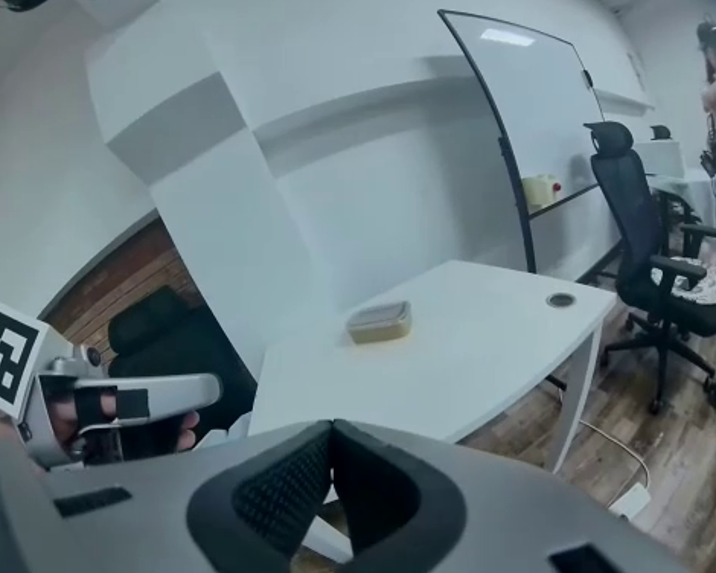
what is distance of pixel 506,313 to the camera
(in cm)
46.0cm from the camera.
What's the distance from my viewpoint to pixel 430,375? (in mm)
Somewhere near 382mm.
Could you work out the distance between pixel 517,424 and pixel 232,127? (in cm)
Roughly 161.9cm in a straight line.
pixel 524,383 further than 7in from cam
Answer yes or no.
Yes
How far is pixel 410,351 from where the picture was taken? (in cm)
It's about 46.9cm away.
